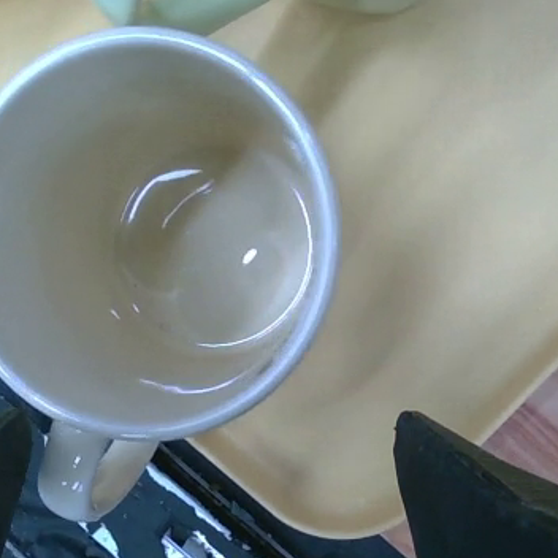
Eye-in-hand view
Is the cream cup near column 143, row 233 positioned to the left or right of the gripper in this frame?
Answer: Left
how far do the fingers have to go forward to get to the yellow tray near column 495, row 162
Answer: About 9cm
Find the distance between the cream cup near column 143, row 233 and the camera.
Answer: About 20cm
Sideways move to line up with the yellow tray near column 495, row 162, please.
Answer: Right: 9cm
